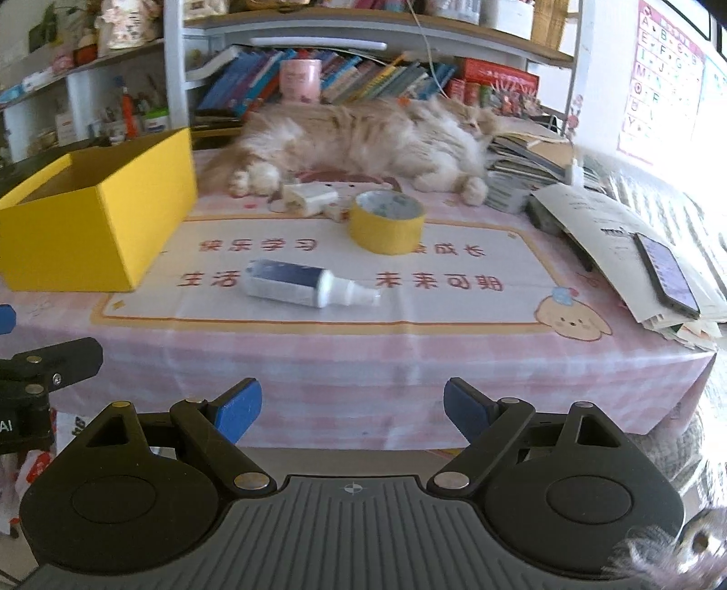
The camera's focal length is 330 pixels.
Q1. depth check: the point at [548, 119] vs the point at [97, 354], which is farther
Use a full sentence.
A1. Between the point at [548, 119] and the point at [97, 354], the greater distance from the camera belongs to the point at [548, 119].

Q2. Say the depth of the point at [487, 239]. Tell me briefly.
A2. The depth of the point at [487, 239] is 16.2 inches.

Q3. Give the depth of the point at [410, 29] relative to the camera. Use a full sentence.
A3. The distance from the camera to the point at [410, 29] is 23.2 inches.

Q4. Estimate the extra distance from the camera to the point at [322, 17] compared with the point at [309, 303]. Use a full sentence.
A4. The depth of the point at [322, 17] minus the depth of the point at [309, 303] comes out to 10.3 inches.

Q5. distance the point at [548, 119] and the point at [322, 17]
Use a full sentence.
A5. From the point at [548, 119] to the point at [322, 17] it is 22.2 inches.

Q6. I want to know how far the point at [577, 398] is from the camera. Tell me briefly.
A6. The point at [577, 398] sits 11.3 inches from the camera.

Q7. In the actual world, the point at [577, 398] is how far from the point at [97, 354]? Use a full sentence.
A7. Measured in 3D, the distance from the point at [577, 398] to the point at [97, 354] is 15.6 inches.

